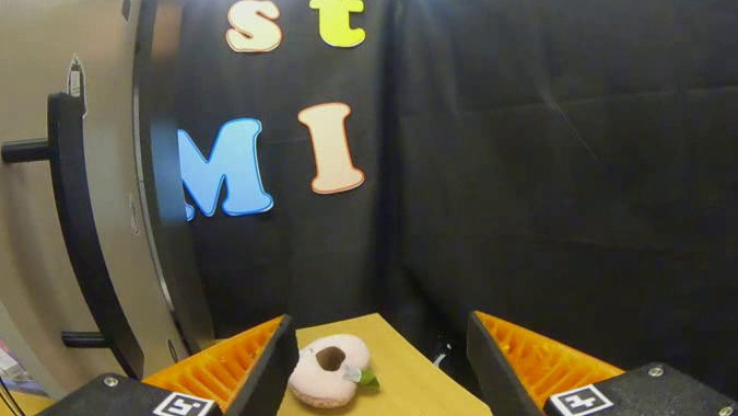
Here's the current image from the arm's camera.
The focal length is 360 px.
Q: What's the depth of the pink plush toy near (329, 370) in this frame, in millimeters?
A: Estimated at 583 millimeters.
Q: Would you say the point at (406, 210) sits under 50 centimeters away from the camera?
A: nope
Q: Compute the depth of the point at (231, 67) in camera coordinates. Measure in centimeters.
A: It's roughly 91.1 centimeters from the lens.
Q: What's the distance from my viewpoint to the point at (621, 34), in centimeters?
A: It's about 47.6 centimeters away.
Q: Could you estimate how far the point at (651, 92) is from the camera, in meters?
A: I'd say 0.465 meters.
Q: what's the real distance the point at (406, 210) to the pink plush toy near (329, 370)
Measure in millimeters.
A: About 640 millimeters apart.
